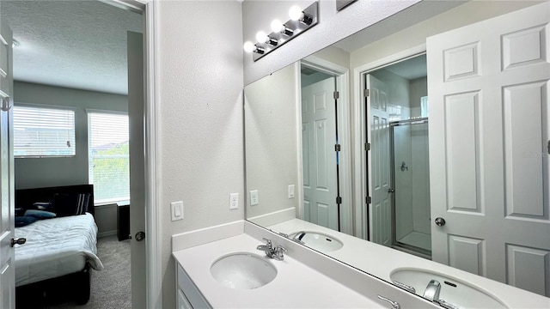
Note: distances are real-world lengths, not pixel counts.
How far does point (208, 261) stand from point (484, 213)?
120cm

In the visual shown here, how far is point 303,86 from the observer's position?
130 cm

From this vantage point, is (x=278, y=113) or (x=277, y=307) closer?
(x=277, y=307)

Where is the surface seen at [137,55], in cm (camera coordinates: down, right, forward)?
(-65, -89, 152)

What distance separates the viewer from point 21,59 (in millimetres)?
2809

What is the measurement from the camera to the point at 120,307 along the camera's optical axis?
7.18ft

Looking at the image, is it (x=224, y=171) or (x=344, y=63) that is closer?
(x=344, y=63)

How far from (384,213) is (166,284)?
128 centimetres

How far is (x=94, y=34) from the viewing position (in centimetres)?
230

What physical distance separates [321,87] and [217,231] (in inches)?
43.9

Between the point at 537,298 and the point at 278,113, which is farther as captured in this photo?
the point at 278,113

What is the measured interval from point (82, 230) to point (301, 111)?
10.4 feet

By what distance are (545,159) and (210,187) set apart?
1.47m

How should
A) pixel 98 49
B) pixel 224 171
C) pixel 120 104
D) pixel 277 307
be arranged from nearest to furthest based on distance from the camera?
pixel 277 307 → pixel 224 171 → pixel 98 49 → pixel 120 104

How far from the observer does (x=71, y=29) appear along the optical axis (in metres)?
2.20

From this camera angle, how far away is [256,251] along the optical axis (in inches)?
54.2

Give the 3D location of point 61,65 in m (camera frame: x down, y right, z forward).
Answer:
(-1.15, -2.76, 3.02)

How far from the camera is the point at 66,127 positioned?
153 inches

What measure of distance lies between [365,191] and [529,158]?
0.51 meters

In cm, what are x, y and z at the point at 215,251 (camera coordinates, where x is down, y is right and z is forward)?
(58, -36, 139)

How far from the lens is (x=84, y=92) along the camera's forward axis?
407cm

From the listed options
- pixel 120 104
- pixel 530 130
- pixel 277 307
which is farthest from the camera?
pixel 120 104

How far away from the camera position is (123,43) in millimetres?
2514
